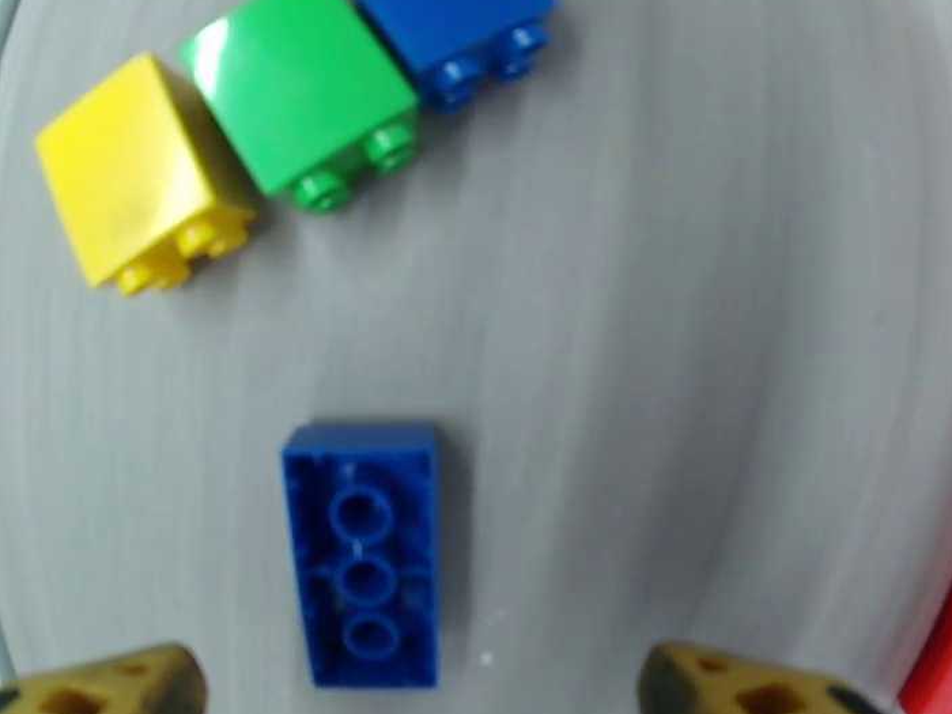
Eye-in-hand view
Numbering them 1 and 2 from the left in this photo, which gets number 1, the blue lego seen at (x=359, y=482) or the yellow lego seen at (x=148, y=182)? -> the yellow lego
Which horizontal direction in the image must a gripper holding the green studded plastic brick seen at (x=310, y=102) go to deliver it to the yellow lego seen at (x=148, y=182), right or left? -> left
